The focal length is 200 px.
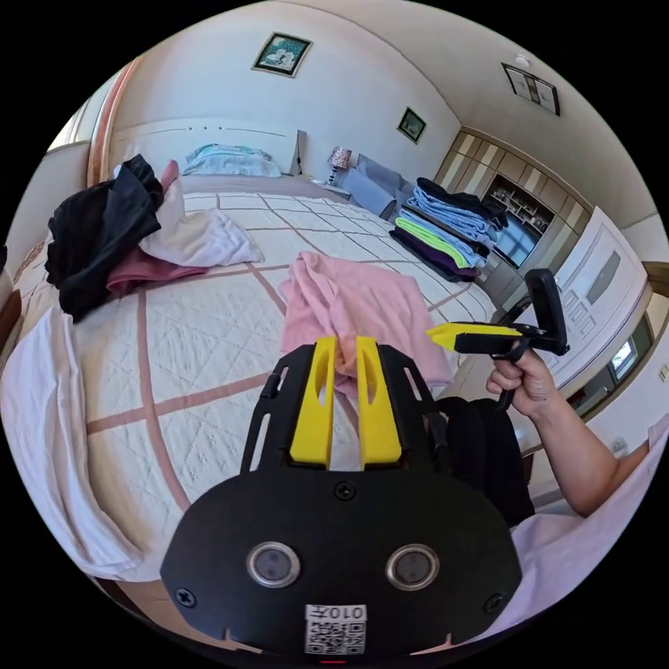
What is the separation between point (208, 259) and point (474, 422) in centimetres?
50.9

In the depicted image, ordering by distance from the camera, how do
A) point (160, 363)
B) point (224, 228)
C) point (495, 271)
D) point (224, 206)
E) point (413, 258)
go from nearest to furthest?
point (160, 363) → point (224, 228) → point (224, 206) → point (413, 258) → point (495, 271)

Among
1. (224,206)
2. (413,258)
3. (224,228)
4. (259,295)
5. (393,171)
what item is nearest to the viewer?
(259,295)

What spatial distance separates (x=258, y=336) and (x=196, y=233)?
22.2 cm

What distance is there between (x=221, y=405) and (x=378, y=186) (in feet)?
6.942

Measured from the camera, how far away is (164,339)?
157 millimetres

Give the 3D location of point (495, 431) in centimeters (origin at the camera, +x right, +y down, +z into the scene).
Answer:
(30.5, 17.5, 27.5)

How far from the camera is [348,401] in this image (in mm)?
197

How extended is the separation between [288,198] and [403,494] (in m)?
0.928

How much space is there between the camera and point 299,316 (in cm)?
23.3

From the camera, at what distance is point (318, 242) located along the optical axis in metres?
0.431

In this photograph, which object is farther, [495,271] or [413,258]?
[495,271]

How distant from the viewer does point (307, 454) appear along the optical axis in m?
0.062

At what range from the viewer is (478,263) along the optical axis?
0.577 meters

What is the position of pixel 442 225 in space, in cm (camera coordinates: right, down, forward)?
(37.6, -40.6, 56.3)

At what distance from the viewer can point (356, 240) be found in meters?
0.544

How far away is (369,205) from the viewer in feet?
5.345

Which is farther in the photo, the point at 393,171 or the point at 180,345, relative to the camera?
the point at 393,171

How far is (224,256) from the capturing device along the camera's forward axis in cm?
25.0

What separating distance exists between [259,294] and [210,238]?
5.48 inches

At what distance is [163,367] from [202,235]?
229mm

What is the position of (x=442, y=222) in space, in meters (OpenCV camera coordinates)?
(0.380, -0.420, 0.565)

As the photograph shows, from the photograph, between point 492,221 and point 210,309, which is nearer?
point 210,309
